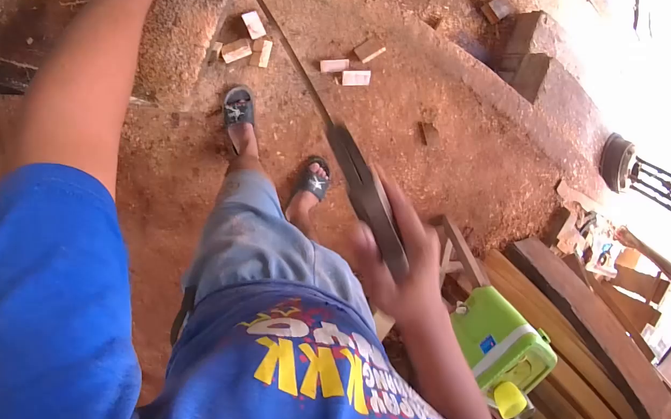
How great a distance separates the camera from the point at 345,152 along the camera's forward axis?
0.283 metres

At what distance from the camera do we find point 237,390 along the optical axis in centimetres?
16.9

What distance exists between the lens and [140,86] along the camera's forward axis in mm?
420

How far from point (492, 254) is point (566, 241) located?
0.484 metres

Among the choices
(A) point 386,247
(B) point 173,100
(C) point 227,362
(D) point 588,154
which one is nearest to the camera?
(C) point 227,362

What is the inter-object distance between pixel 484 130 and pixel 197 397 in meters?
1.434

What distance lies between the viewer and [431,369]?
31.9 cm

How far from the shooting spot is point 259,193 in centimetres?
63.3

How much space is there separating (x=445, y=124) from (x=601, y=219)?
1.262m

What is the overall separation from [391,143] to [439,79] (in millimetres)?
327

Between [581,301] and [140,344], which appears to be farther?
[140,344]

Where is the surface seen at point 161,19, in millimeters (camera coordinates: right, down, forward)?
(-254, -296, 392)

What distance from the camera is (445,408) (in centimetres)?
32.2

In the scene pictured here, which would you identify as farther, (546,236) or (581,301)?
(546,236)

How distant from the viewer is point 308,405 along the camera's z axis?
0.186 m

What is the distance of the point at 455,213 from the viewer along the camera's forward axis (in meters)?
1.432

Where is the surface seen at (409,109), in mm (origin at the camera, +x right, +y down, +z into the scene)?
(298, -391, 1243)

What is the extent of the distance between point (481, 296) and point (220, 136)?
108.9 centimetres

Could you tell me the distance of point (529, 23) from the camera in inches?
64.45

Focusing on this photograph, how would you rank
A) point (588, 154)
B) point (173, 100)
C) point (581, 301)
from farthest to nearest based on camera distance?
point (588, 154) > point (581, 301) > point (173, 100)

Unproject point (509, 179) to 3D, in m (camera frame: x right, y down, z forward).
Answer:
(0.824, -0.142, 1.407)

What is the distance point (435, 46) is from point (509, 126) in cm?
48.7

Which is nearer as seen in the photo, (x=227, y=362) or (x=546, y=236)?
(x=227, y=362)
